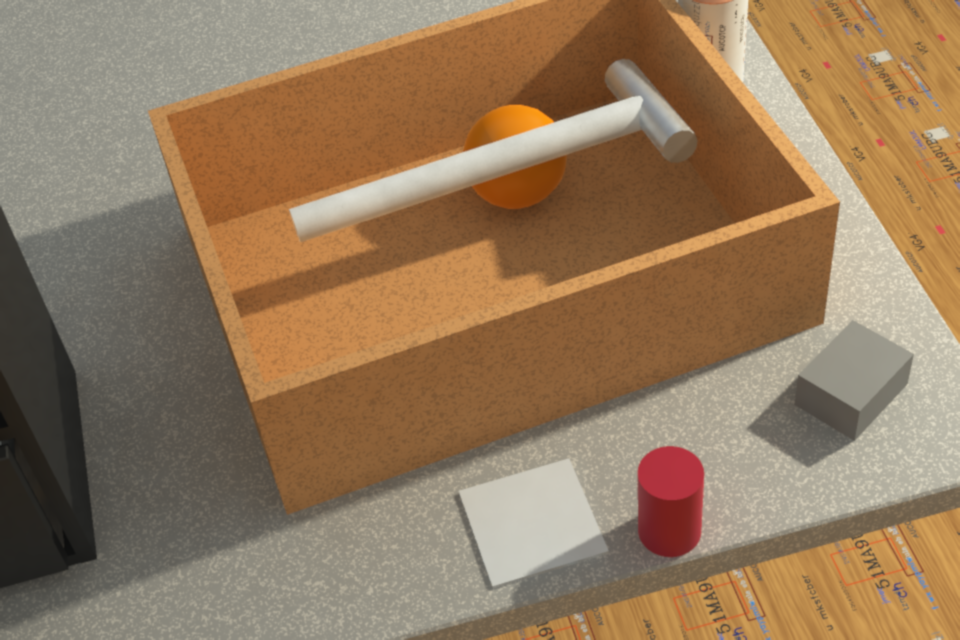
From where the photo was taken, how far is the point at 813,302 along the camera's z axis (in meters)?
1.026

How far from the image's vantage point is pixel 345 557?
3.119 ft

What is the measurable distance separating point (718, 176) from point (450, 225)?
0.208 meters

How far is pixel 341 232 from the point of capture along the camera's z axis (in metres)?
1.147

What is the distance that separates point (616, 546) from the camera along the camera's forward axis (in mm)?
939

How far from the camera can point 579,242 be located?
1.118m

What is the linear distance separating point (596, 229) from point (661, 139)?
4.11 inches

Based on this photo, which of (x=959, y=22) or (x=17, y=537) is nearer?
(x=17, y=537)

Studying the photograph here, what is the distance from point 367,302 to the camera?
109.5cm

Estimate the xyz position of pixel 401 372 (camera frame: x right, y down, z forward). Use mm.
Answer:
(-49, 33, 919)

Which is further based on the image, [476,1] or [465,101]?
[476,1]

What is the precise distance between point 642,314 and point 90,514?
15.40 inches

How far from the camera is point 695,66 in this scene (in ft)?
3.578

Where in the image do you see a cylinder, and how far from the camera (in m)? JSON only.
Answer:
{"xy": [670, 501], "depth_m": 0.885}

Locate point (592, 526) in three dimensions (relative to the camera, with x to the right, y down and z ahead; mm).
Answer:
(72, 133, 947)

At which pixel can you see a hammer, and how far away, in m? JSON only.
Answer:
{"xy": [510, 155], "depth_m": 1.064}

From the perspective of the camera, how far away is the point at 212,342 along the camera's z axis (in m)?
1.085

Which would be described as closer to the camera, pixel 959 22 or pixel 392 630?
pixel 392 630

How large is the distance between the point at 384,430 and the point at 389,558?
0.082 metres
